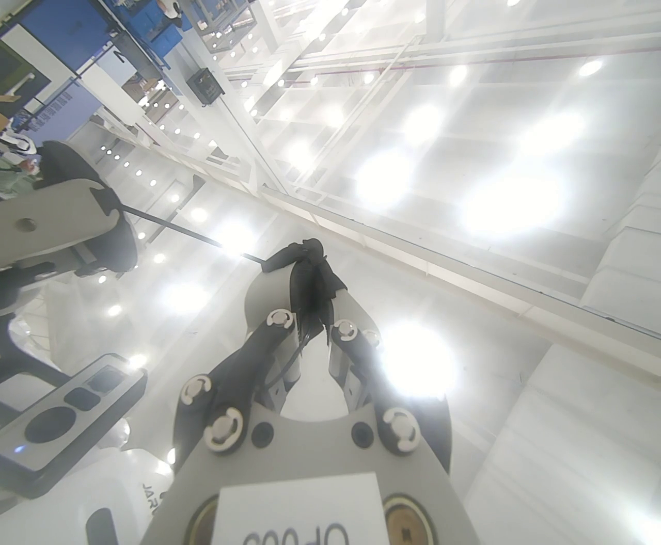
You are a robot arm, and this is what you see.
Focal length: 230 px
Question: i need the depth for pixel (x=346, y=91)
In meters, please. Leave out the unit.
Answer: 5.266

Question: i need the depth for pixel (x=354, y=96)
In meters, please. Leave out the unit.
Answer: 5.186

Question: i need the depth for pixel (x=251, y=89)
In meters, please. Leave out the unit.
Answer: 5.738

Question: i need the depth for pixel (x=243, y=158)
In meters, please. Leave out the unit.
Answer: 5.746

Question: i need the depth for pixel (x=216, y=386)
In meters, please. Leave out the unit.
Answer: 0.071

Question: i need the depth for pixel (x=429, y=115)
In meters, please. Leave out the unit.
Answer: 4.288

